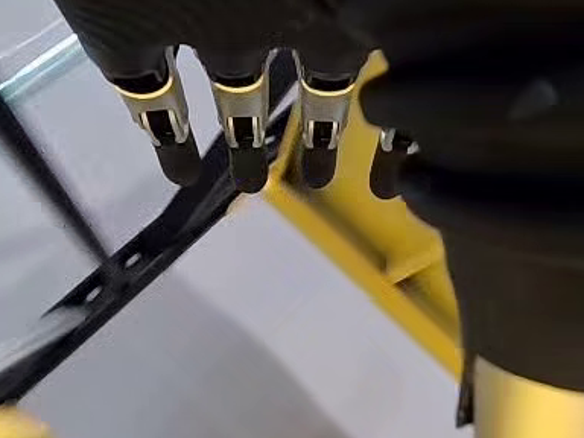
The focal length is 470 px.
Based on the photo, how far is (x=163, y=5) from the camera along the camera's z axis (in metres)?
0.086

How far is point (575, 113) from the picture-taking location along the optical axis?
0.185ft

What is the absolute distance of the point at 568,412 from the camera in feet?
0.231

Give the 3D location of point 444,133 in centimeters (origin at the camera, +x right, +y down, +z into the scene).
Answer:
(2.0, -1.1, 6.8)

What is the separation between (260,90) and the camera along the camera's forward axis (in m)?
0.163

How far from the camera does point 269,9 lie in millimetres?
82

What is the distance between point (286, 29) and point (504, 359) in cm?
6.4

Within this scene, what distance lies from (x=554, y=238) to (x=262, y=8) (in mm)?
55

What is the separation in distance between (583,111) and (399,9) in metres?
0.025

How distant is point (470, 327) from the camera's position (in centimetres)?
7.7

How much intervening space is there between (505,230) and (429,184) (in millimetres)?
13

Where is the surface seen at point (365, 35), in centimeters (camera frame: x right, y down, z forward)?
(1.0, -2.5, 7.2)

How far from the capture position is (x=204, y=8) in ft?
0.279

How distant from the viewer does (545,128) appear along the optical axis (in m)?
0.059

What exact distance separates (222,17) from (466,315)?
0.063 m

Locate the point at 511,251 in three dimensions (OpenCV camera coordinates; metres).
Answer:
(0.029, 0.005, 0.065)

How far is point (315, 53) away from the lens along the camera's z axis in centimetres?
11.3
